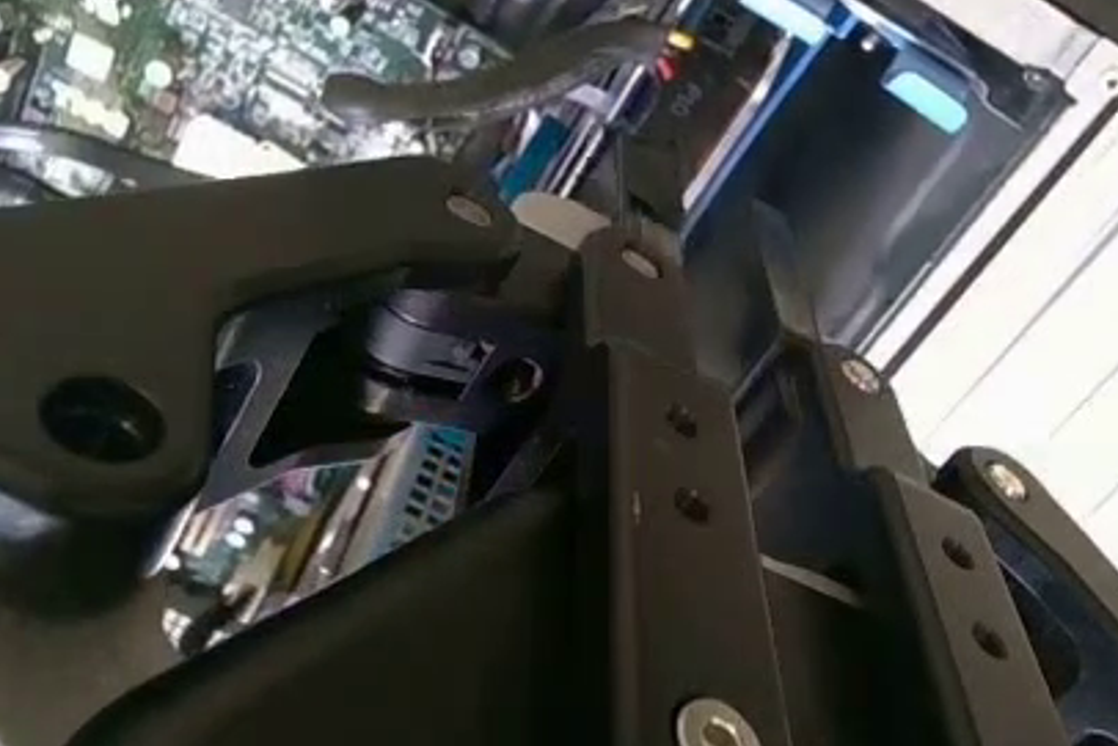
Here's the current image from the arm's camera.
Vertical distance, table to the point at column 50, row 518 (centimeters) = 30.4
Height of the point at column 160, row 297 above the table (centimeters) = 28.4
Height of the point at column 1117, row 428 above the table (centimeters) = 0.0
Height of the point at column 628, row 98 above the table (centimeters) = 14.1
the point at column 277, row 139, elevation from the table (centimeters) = 1.6
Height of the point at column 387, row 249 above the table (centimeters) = 26.5
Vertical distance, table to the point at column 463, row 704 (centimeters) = 30.4
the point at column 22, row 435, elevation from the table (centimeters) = 30.1
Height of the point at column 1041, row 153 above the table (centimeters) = 16.4
